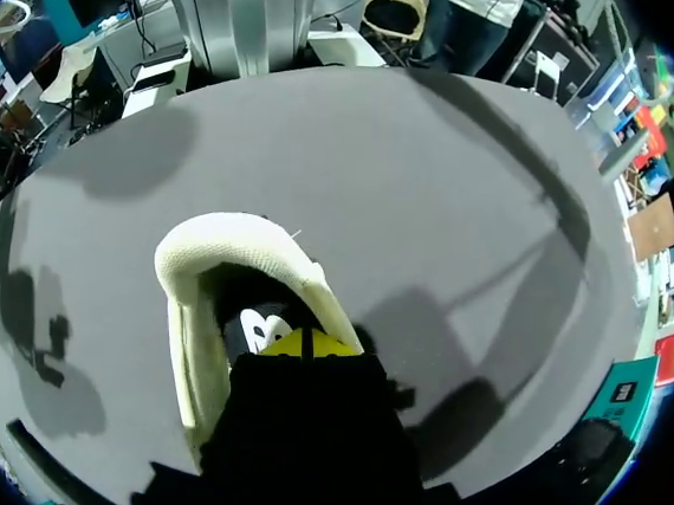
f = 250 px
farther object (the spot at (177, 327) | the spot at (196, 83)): The spot at (196, 83)
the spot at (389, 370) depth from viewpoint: 173 millimeters
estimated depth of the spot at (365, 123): 235 millimeters
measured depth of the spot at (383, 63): 606 millimeters
